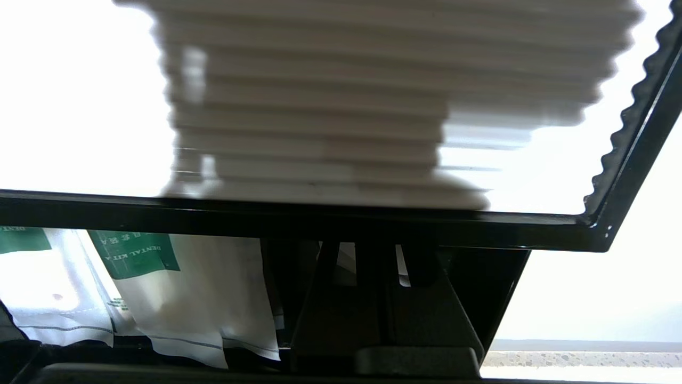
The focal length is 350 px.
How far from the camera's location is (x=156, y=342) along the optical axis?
16.3 cm

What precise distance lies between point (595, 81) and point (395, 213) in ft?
0.160

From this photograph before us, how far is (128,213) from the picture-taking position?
7.3cm

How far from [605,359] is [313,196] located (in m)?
0.256

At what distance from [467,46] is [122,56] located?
63 millimetres

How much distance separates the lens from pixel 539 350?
0.218 m

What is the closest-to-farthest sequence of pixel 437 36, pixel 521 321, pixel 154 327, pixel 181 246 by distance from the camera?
pixel 437 36 < pixel 181 246 < pixel 154 327 < pixel 521 321

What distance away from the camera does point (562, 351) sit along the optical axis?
0.220 metres

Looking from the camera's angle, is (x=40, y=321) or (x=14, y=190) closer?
(x=14, y=190)

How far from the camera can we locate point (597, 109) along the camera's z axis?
0.072 meters

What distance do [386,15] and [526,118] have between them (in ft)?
0.117

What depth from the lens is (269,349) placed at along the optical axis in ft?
0.545

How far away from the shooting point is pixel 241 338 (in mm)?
159

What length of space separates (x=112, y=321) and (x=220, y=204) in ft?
0.422

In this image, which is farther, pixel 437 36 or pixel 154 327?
pixel 154 327

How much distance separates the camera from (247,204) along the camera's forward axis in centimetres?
7.6

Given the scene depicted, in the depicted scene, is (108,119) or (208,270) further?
(208,270)

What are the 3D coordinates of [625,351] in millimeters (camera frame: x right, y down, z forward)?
(189, 102, 225)

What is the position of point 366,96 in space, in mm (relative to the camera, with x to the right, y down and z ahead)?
(5, -19, 67)

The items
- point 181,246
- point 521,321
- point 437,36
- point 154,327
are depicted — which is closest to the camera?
point 437,36

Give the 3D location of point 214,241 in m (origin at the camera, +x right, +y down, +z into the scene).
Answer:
(-0.048, 0.017, 0.130)

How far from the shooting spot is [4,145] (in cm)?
6.8

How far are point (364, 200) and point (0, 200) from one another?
75 millimetres
